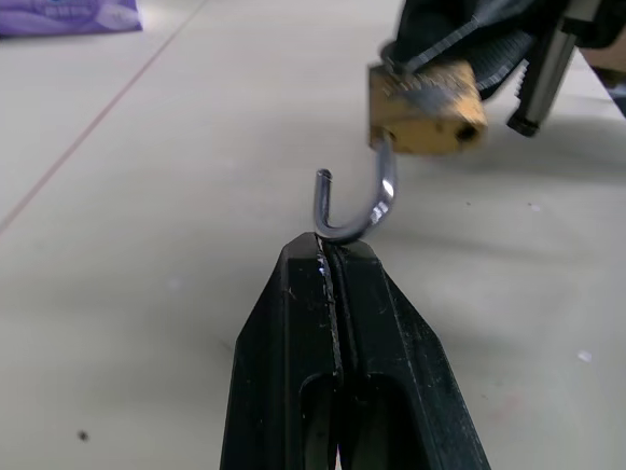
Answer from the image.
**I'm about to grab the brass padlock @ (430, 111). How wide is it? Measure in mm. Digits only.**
24

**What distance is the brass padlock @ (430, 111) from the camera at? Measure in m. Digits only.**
0.090

